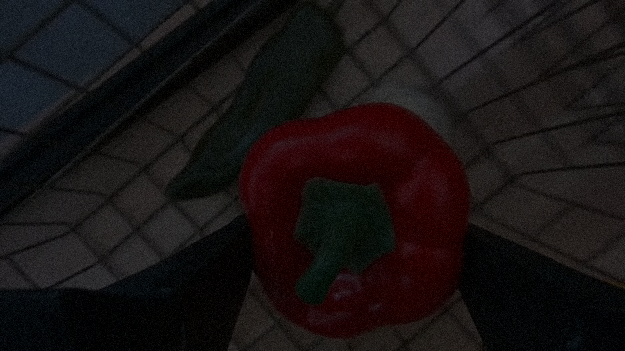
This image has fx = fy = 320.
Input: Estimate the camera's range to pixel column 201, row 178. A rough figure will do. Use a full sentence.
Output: Pixel column 201, row 178 lies at roughly 16 cm from the camera.
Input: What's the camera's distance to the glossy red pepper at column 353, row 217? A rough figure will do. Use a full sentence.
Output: The distance between the lens and the glossy red pepper at column 353, row 217 is 8 cm.
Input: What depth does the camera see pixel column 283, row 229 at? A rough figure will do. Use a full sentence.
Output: The distance from the camera to pixel column 283, row 229 is 9 cm.
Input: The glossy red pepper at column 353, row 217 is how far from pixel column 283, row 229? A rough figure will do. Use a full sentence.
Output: The actual distance between pixel column 283, row 229 and the glossy red pepper at column 353, row 217 is close to 2 cm.
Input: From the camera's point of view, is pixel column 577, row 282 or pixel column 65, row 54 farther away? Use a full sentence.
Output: When pixel column 65, row 54 and pixel column 577, row 282 are compared by camera distance, the farther is pixel column 65, row 54.
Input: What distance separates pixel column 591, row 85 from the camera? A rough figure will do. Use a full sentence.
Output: Pixel column 591, row 85 lies at roughly 20 cm from the camera.
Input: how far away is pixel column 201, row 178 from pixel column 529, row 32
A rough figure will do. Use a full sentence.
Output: The real-world distance between pixel column 529, row 32 and pixel column 201, row 178 is approximately 22 cm.
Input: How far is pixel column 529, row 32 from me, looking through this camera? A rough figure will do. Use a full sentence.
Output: The z-distance from the camera to pixel column 529, row 32 is 20 cm.
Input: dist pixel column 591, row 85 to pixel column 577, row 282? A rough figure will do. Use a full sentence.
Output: Between pixel column 591, row 85 and pixel column 577, row 282, the distance is 20 cm.
